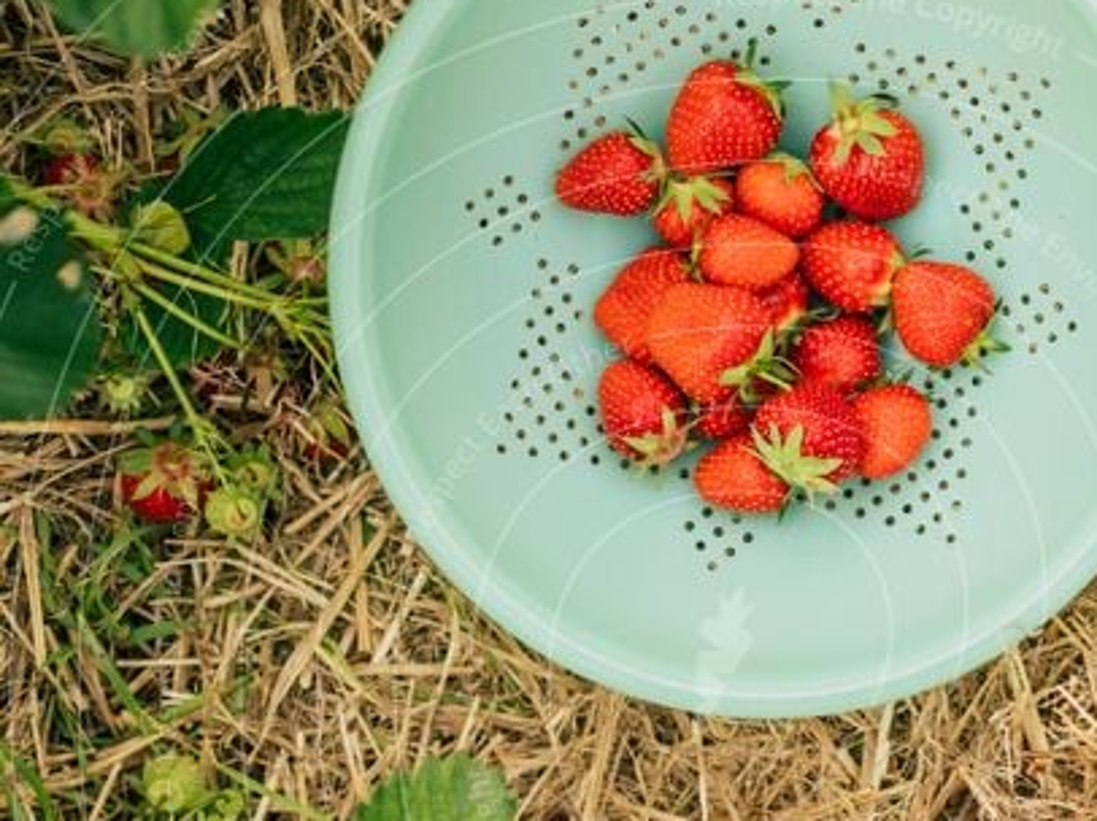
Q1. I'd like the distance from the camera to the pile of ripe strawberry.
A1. About 91.8 centimetres

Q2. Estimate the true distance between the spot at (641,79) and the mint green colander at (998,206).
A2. About 12.2 centimetres

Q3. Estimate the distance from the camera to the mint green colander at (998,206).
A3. About 95.1 centimetres

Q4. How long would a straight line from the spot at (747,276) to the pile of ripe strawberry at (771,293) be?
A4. About 1.3 centimetres

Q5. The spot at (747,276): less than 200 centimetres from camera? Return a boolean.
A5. True

